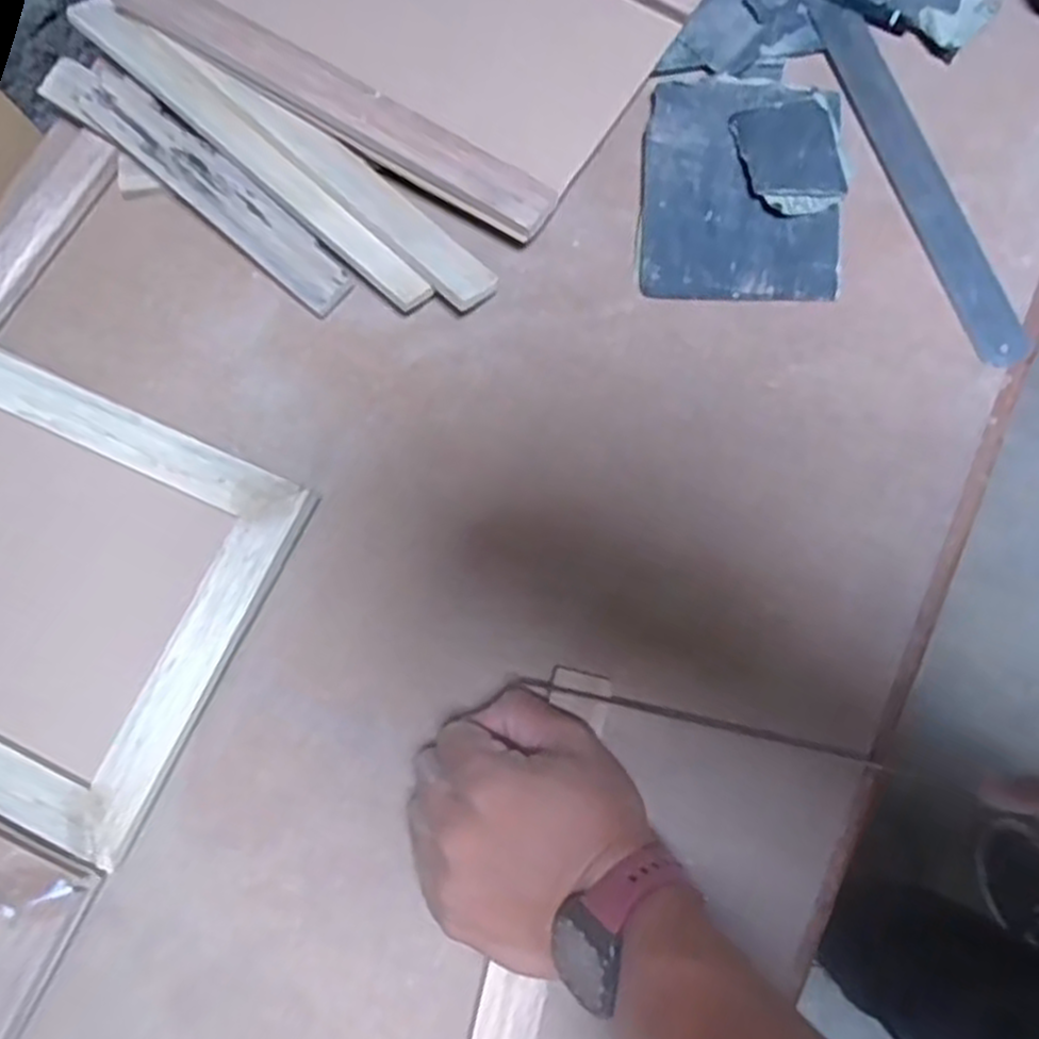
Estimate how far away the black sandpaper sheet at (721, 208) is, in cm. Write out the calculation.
Edge pixels: (741, 80), (741, 303)
Physical size ≈ 12.9 cm
Size in pixels = 303 - 80 = 223 px
Focal length ≈ 830 px
Distance = focal length * physical size / size in pixels = 830 * 12.9 / 223 = 48.0 cm
